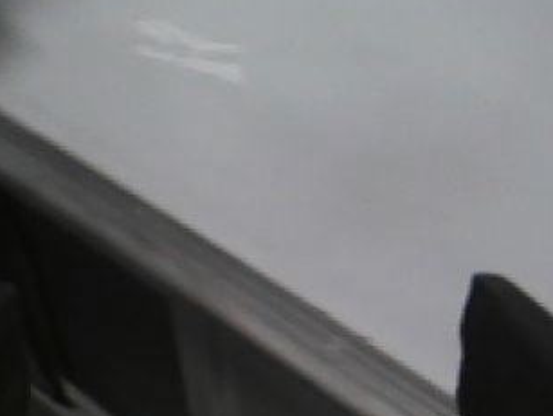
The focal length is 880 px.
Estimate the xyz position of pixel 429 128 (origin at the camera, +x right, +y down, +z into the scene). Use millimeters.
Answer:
(42, -22, 240)

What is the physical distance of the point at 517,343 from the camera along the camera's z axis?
0.098 m

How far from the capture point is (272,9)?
259 mm

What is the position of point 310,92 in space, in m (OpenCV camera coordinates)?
(0.010, -0.034, 0.256)

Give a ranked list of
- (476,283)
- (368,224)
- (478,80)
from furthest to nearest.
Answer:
(368,224) → (478,80) → (476,283)

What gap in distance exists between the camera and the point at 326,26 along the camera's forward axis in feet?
0.823

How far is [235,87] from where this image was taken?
0.882 feet

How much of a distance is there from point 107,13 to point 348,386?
140 millimetres

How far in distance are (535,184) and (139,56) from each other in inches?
5.14

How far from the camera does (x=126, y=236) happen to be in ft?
0.921

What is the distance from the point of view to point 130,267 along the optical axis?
285 millimetres

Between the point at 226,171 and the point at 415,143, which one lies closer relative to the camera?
the point at 415,143

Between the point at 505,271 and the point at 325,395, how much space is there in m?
0.061

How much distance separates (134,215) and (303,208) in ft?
0.187

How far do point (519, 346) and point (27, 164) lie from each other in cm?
23.1

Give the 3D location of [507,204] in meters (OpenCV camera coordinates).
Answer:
(0.060, -0.001, 0.232)

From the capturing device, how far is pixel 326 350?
0.840 feet

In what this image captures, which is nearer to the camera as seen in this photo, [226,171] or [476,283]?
[476,283]

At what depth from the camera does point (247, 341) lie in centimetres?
26.9

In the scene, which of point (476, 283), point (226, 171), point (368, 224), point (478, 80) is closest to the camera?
point (476, 283)

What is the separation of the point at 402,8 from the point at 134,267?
0.386 ft

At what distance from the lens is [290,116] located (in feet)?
0.855

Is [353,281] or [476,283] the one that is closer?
[476,283]
